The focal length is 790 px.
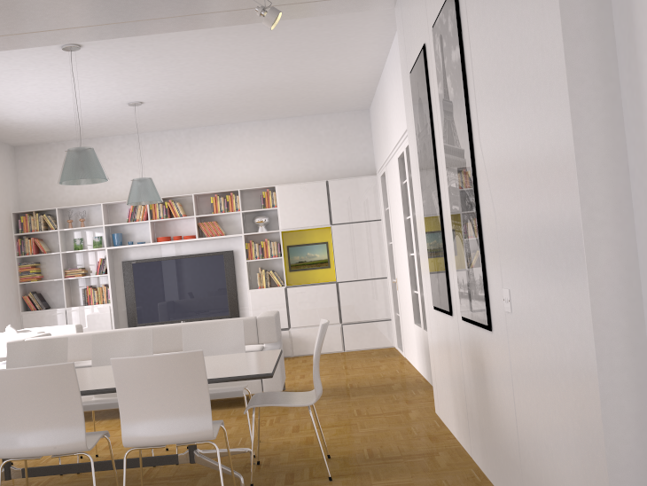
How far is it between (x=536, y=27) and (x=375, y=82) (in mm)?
7327

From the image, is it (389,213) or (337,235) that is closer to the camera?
(389,213)

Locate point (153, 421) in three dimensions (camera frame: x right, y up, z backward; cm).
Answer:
(-87, -91, -397)

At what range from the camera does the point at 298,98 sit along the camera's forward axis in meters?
10.5

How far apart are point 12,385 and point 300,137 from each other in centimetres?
823

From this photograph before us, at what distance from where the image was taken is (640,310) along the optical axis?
8.25 feet

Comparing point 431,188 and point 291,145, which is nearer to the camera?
point 431,188

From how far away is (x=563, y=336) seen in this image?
2.82 meters

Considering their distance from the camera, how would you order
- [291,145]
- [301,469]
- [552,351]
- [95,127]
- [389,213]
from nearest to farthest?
[552,351] < [301,469] < [389,213] < [95,127] < [291,145]

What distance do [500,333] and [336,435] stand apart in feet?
7.98

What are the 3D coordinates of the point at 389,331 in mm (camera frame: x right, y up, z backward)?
(941, -1261, -11266)

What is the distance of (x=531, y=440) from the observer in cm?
341

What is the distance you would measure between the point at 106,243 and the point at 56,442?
25.1ft

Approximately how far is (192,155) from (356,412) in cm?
612

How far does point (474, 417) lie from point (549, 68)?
2.59 meters

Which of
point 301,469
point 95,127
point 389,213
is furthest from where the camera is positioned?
point 95,127

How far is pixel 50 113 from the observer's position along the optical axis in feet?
32.0

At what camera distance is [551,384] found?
9.92 feet

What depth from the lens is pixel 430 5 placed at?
15.9ft

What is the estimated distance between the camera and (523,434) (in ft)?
11.6

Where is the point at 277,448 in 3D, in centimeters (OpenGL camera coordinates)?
(-33, -148, -565)

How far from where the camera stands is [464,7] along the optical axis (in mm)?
3897
